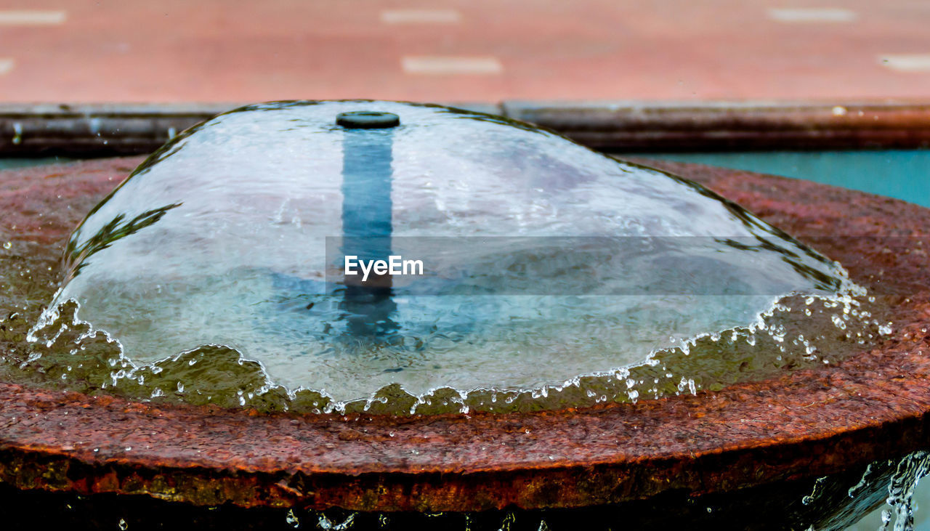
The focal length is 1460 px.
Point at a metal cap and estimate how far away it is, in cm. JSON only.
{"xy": [368, 120], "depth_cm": 119.1}
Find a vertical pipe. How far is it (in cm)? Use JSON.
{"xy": [368, 216], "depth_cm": 107.5}
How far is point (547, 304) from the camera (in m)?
1.039
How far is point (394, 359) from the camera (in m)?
0.994
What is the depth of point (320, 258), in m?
1.046
